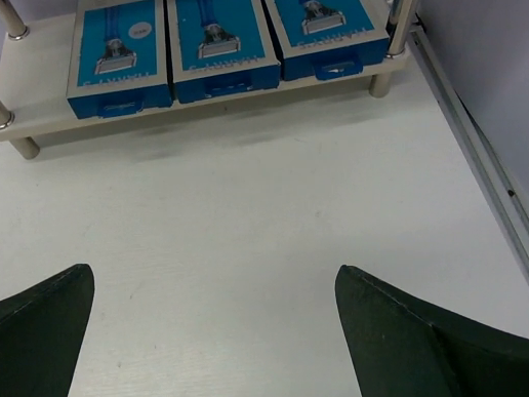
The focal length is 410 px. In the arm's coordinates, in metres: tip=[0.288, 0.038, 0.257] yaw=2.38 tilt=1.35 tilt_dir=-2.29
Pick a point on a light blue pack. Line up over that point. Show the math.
Light blue pack: at (117, 78)
Where the gripper would land: (253, 362)
Gap right in the image ~ -0.130 m
Gap up in the image ~ 0.281 m
Image right, in the arm's axes = (cos(yaw), sin(yaw)) = (cos(2.38), sin(2.38)) = (-0.724, 0.690)
Image up, in the arm's axes = (-sin(yaw), cos(yaw)) = (-0.690, -0.724)
Move = gap right * image right + gap up * image up = -0.130 * (-0.724, 0.690) + 0.281 * (-0.690, -0.724) = (-0.100, -0.293) m
New position = tip + move = (0.288, 0.038) + (-0.100, -0.293) = (0.188, -0.255) m
Distance to move = sqrt((-0.100)**2 + (-0.293)**2) = 0.310 m
Lined up before the move (within 0.02 m)? 0.310 >= 0.02, so no
